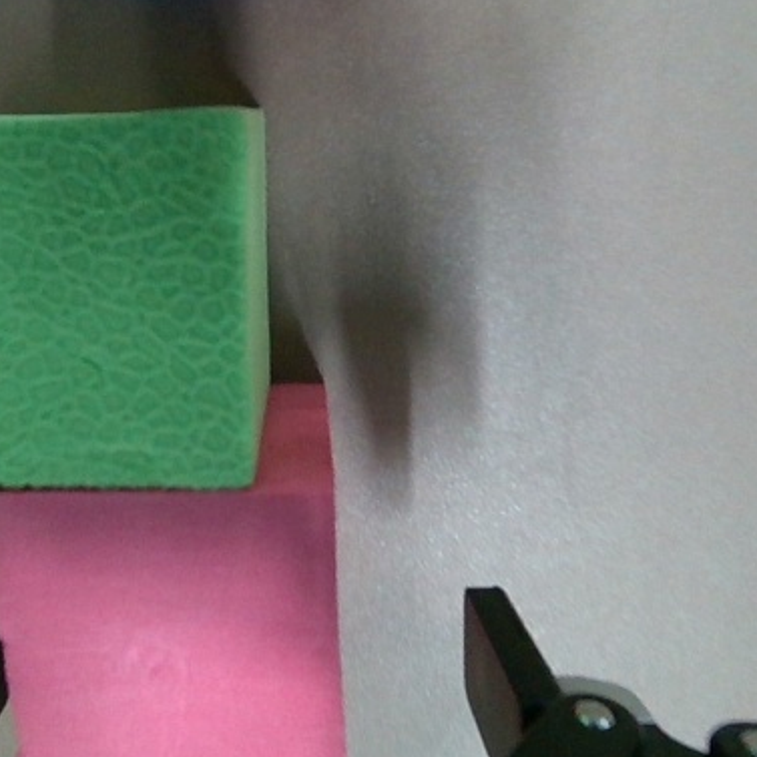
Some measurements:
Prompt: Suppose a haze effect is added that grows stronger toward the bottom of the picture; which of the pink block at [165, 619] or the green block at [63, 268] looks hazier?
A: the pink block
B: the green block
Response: A

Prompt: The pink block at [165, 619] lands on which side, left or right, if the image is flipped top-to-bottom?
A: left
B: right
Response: A

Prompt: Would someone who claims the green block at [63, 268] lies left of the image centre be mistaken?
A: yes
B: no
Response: B

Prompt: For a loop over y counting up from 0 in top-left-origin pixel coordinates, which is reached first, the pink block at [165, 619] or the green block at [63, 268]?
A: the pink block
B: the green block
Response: B

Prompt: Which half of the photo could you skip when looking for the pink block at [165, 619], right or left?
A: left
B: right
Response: B

